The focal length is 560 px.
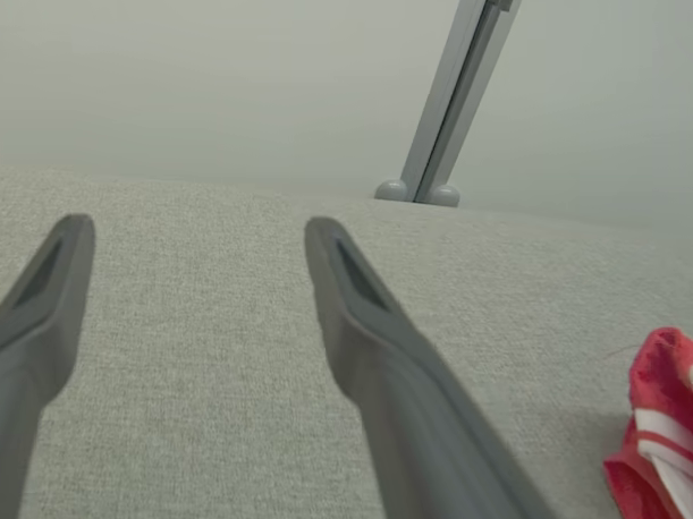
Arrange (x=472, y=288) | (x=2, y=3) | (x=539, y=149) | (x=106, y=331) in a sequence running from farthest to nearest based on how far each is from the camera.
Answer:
1. (x=539, y=149)
2. (x=2, y=3)
3. (x=472, y=288)
4. (x=106, y=331)

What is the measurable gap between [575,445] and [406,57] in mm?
492

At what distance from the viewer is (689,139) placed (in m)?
0.790

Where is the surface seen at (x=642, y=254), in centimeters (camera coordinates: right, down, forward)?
(21.1, -0.6, 45.9)

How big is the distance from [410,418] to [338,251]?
32 millimetres

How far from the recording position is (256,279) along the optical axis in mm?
312

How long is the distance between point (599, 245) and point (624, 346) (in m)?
0.133

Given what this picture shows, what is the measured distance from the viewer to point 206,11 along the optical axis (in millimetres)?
571

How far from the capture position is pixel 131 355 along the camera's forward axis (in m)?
0.242

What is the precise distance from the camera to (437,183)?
768 mm

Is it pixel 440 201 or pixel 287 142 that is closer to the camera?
pixel 287 142

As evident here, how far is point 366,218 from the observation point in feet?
1.341

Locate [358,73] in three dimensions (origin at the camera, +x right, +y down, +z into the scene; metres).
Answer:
(0.015, -0.219, 0.651)

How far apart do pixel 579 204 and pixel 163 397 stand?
72.0 centimetres

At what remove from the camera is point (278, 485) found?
0.216 metres

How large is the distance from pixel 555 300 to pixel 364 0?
1.311 ft

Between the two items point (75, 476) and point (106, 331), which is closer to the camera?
point (75, 476)

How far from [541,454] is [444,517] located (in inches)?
8.55

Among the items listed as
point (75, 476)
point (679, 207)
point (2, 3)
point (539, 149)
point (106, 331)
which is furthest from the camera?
point (679, 207)

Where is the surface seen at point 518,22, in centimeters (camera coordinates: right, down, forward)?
(19.2, -26.8, 65.2)

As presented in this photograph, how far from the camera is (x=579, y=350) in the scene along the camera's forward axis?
327 millimetres

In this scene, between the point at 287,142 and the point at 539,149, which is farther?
the point at 539,149

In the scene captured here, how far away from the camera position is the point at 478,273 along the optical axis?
0.372m
